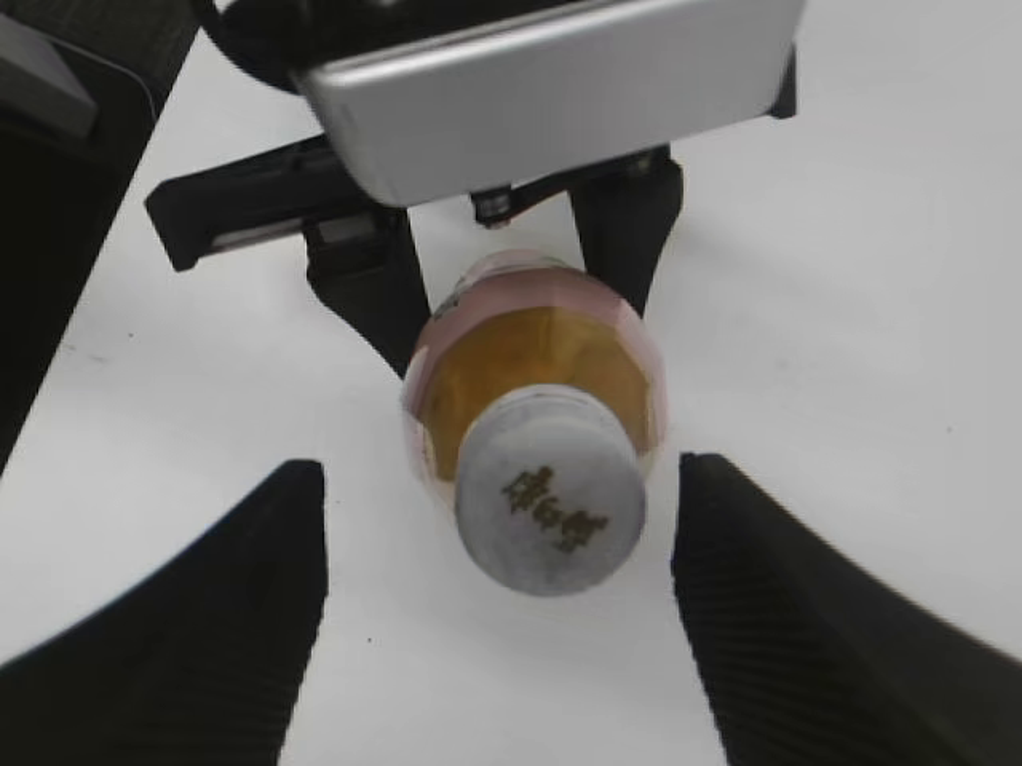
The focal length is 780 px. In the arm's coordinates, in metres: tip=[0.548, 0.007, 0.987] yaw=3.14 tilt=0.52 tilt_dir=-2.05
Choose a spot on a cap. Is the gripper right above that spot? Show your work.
Cap: at (551, 495)
Spot straight below the gripper: (507, 518)
Error right in the image ≈ 0.006 m
Error up in the image ≈ 0.004 m
Image right, in the arm's axes = (cos(yaw), sin(yaw)) = (cos(3.14), sin(3.14)) = (-1.000, 0.002)
Image up, in the arm's axes = (-sin(yaw), cos(yaw)) = (-0.002, -1.000)
Move = error right × image right + error up × image up = 0.006 × (-1.000, 0.002) + 0.004 × (-0.002, -1.000) = (-0.006, -0.004) m
Goal = tip + move = (0.548, 0.007) + (-0.006, -0.004) = (0.542, 0.003) m
Distance to move = √((-0.006)² + (-0.004)²) = 0.007 m
Lined up (within 0.02 m)? 0.007 < 0.02, so yes
